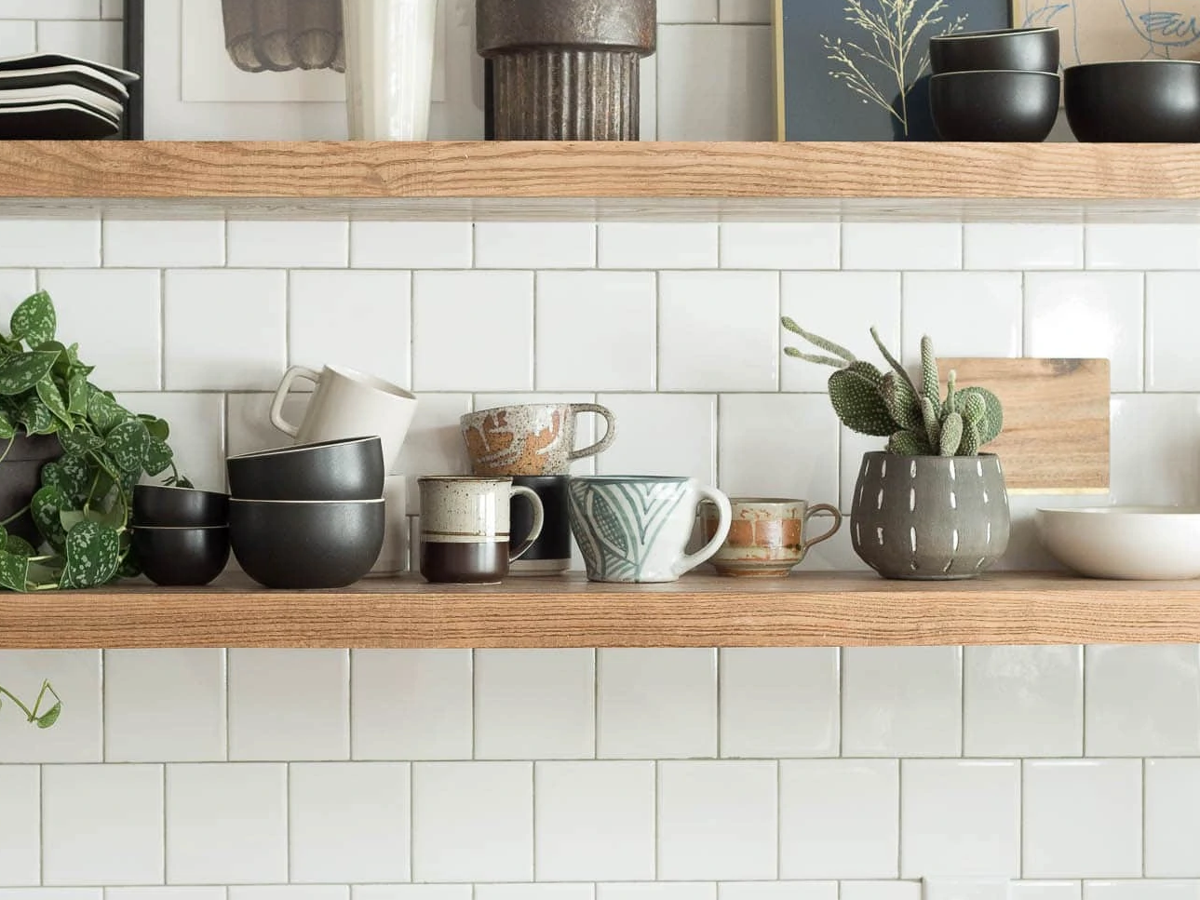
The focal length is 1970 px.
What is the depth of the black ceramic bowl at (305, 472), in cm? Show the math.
Edge pixels: (227, 478), (384, 467)
Actual size ≈ 14.4 cm
Size in pixels = √((384 - 227)² + (478 - 467)²) = 157 px
Distance from the camera = focal length × actual size / size in pixels = 1970 × 14.4 / 157 = 180.7 cm
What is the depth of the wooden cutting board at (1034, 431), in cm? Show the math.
Edge pixels: (942, 388), (1110, 388)
Actual size ≈ 17.9 cm
Size in pixels = 1110 - 942 = 168 px
Distance from the camera = focal length × actual size / size in pixels = 1970 × 17.9 / 168 = 209.9 cm
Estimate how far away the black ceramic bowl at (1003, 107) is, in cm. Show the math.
Edge pixels: (930, 102), (1060, 102)
Actual size ≈ 12.2 cm
Size in pixels = 1060 - 930 = 130 px
Distance from the camera = focal length × actual size / size in pixels = 1970 × 12.2 / 130 = 184.9 cm
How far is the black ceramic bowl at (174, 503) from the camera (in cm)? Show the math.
Edge pixels: (132, 505), (228, 508)
Actual size ≈ 9.1 cm
Size in pixels = √((228 - 132)² + (508 - 505)²) = 96 px
Distance from the camera = focal length × actual size / size in pixels = 1970 × 9.1 / 96 = 186.7 cm
